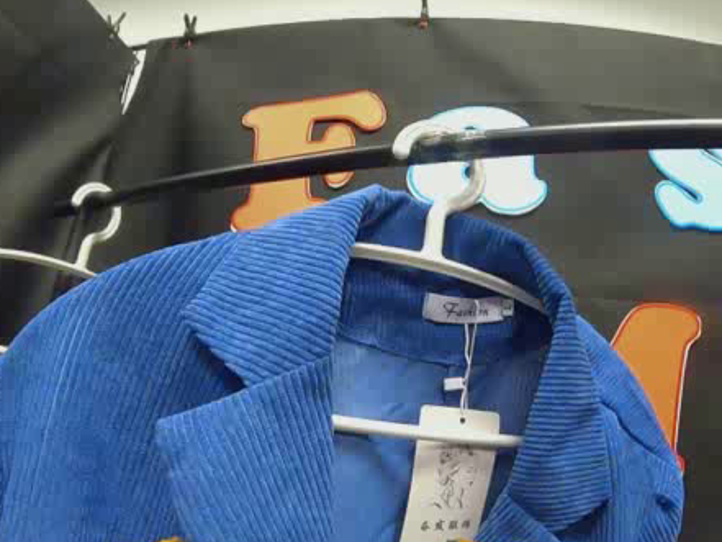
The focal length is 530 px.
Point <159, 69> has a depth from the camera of 112 cm.
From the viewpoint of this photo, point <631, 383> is 30 cm away.
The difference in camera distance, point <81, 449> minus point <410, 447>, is -8 cm.
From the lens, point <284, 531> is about 18 cm away.
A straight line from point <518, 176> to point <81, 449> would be 77 cm long.
